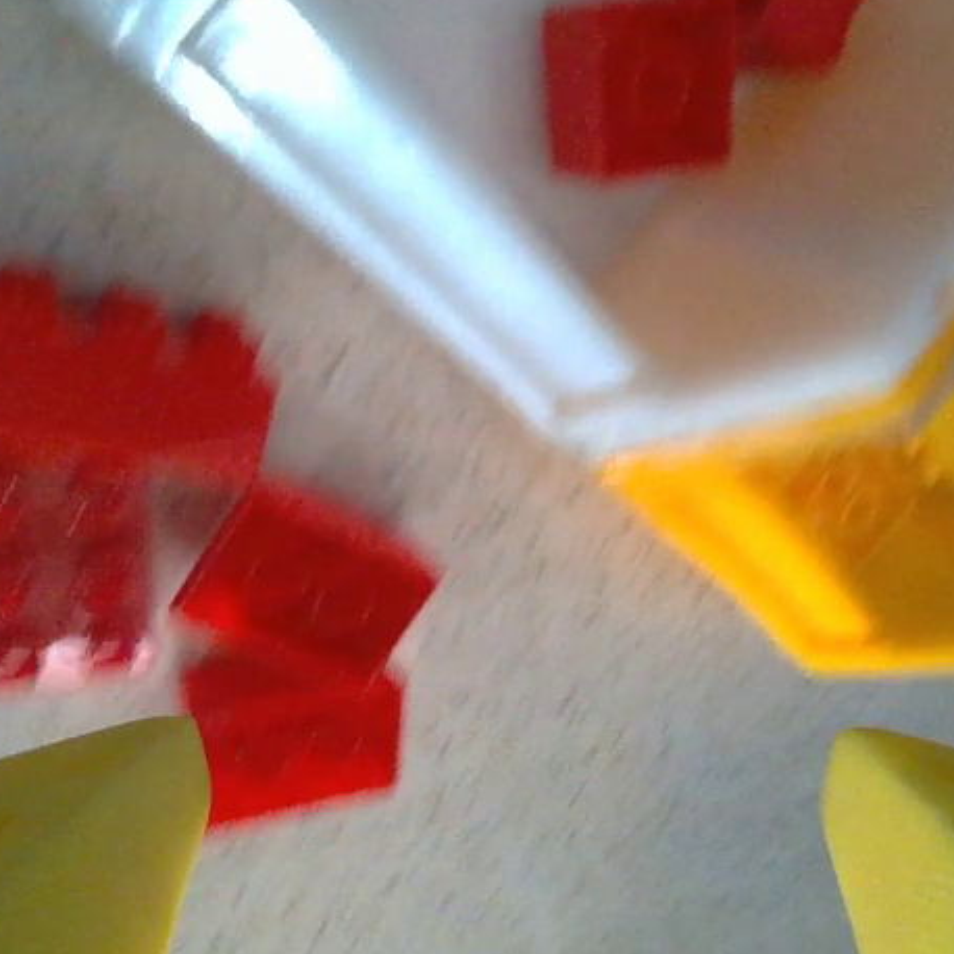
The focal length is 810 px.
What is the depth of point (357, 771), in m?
0.190
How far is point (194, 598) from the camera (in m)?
0.154
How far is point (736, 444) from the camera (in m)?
0.149
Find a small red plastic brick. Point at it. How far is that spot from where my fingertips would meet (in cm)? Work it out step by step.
Where the fingertips would meet: at (512, 767), depth ~ 9.3 cm
Small red plastic brick: at (638, 69), depth ~ 14.9 cm
Forward = object depth - fingertip depth = 14.9 - 9.3 = 5.6 cm
Right of the fingertips ~ 2.4 cm
Down from the fingertips ~ -10.8 cm
Distance = sqrt(forward**2 + right**2 + down**2) = sqrt(5.6**2 + 2.4**2 + (-10.8)**2) = 12.4 cm
